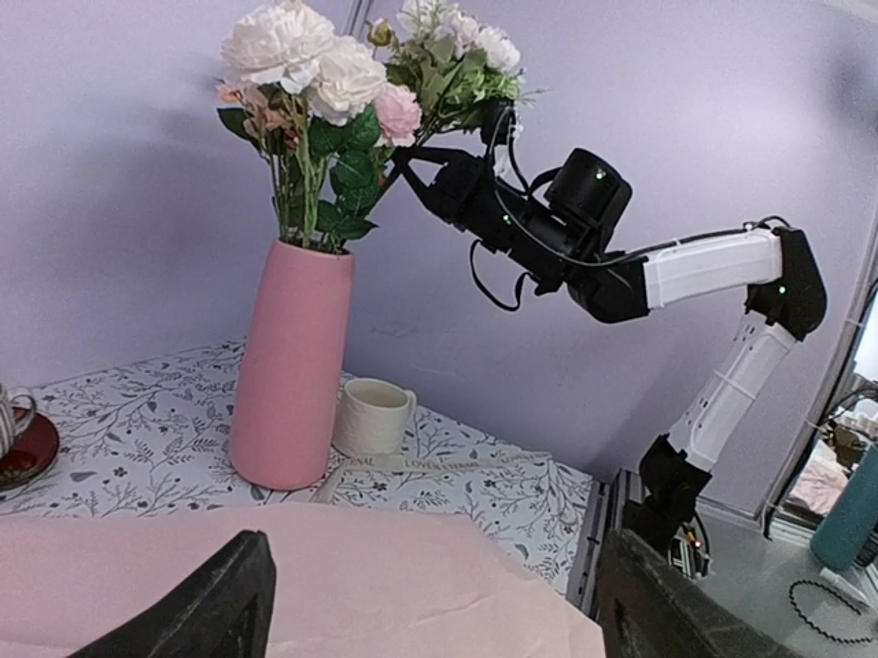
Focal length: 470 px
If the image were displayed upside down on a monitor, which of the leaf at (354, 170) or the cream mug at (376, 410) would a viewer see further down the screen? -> the leaf
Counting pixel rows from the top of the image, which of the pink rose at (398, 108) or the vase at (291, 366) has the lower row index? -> the pink rose
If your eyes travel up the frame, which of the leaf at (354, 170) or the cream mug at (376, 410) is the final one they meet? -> the leaf
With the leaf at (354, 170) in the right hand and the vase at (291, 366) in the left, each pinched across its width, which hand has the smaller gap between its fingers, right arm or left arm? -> right arm
